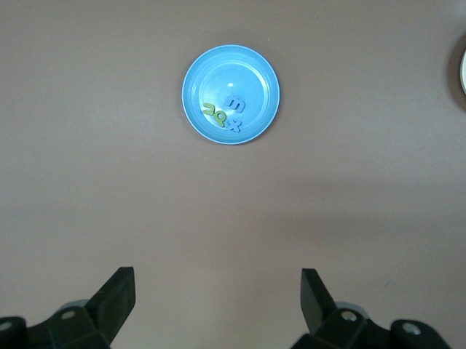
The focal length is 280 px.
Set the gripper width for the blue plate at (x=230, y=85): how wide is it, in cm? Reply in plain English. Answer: The true width of the blue plate at (x=230, y=85) is 19.8 centimetres.
